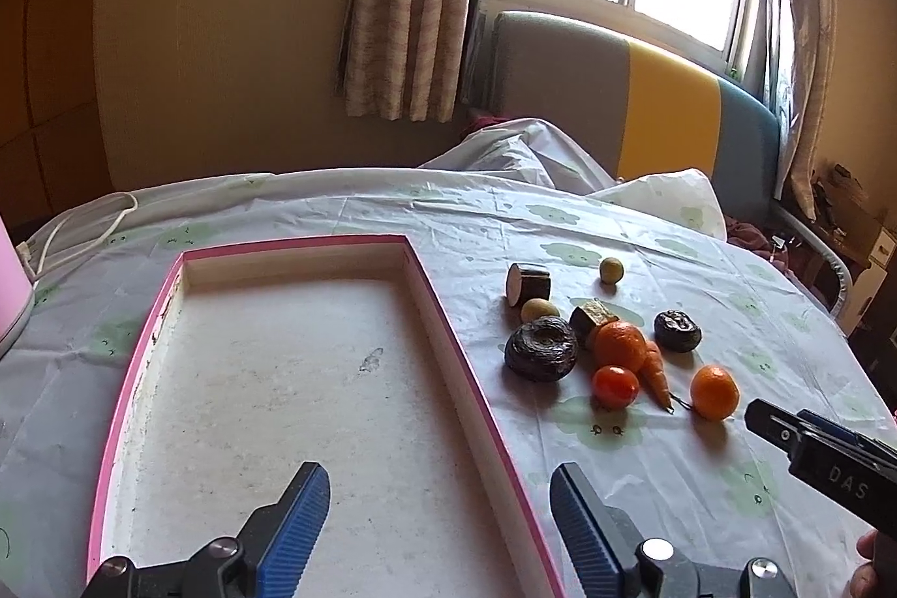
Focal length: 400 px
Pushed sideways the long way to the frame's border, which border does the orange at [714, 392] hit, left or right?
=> left
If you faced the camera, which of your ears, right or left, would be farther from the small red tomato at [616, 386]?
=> right
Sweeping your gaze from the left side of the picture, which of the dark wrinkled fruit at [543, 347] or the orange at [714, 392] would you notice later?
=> the orange
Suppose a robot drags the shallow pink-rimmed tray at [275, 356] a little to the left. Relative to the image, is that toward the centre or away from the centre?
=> away from the centre
